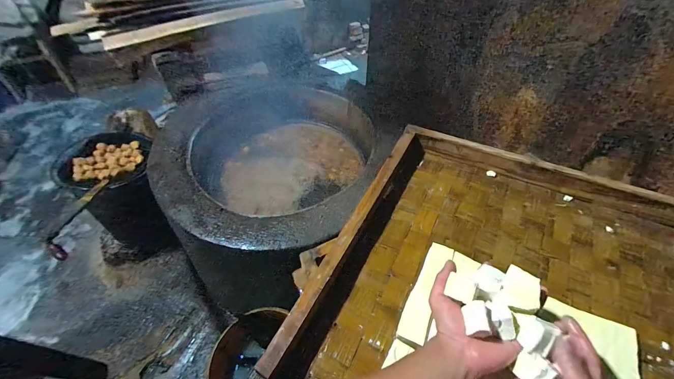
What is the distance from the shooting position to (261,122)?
1.580 metres

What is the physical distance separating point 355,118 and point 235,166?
655mm

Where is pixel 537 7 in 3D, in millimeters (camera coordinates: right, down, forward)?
(595, -539, 871)

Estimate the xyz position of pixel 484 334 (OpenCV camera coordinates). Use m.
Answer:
(0.169, 0.166, 0.336)

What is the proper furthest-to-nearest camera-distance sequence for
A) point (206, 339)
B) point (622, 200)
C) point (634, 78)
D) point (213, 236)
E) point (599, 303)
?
1. point (206, 339)
2. point (213, 236)
3. point (634, 78)
4. point (622, 200)
5. point (599, 303)

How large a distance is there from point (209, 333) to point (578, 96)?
169.8 centimetres

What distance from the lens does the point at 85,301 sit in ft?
5.679

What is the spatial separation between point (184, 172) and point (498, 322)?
1.228m

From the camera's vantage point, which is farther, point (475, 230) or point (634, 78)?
point (634, 78)

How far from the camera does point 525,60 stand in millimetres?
948

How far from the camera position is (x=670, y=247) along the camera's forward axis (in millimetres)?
513

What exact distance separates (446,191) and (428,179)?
0.047 m

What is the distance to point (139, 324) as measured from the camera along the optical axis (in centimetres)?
152.8

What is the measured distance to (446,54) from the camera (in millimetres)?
1248

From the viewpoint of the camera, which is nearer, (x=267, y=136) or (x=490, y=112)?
(x=490, y=112)

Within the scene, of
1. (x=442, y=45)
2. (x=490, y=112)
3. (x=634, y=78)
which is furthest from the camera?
(x=442, y=45)

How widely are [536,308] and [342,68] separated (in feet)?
8.409

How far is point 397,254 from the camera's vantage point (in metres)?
0.532

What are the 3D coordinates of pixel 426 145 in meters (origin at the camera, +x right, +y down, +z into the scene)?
(0.207, -0.102, 0.676)

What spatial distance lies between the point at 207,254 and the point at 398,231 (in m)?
1.219

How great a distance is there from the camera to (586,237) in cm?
53.7

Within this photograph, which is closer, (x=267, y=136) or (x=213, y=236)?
(x=213, y=236)

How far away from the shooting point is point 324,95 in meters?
1.573
